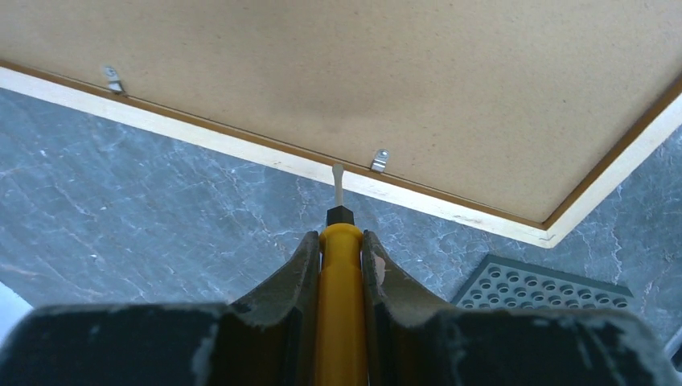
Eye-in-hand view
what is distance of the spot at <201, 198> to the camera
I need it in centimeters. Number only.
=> 28
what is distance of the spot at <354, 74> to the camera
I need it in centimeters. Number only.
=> 19
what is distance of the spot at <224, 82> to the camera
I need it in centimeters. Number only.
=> 20
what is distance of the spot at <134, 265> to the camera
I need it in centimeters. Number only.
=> 35
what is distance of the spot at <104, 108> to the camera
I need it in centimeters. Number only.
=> 21
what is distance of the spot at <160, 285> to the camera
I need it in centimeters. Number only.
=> 36
